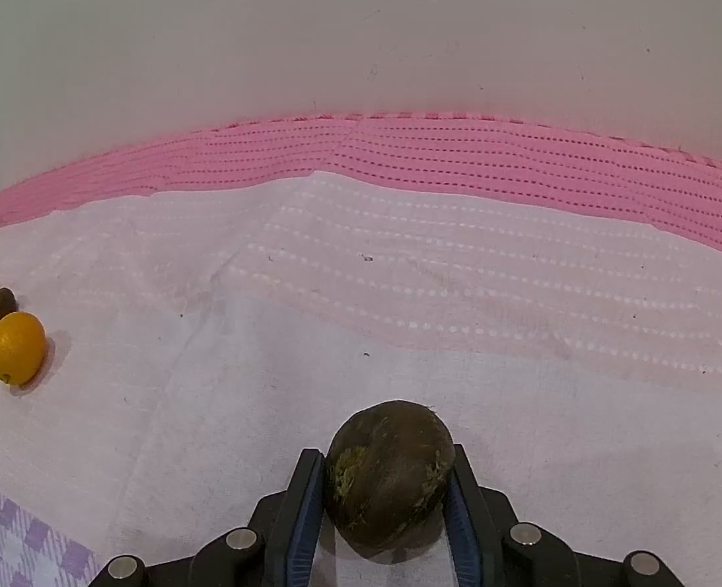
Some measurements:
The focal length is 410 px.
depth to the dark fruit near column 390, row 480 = 90 mm
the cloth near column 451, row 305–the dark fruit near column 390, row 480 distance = 98 mm
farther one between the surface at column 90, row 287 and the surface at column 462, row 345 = The surface at column 90, row 287
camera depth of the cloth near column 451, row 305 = 173 mm
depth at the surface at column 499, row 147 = 299 mm
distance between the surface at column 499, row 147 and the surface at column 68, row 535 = 358 mm
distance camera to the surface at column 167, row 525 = 109 mm
